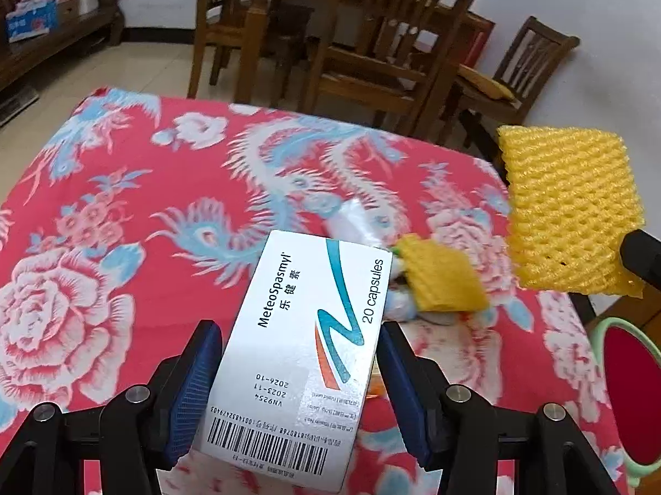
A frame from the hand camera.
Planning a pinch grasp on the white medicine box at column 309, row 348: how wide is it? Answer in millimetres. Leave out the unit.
48
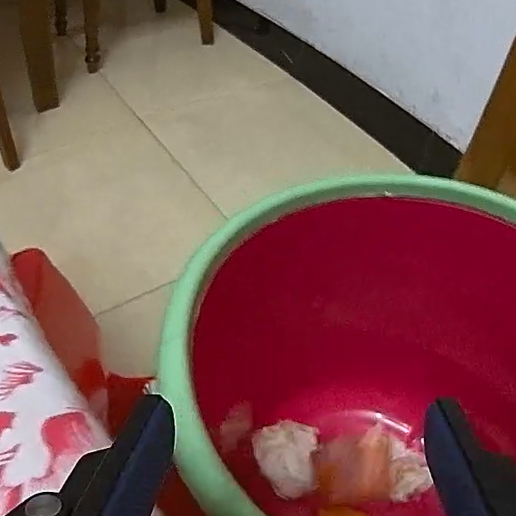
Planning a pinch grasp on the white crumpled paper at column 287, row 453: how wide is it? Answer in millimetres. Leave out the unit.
48
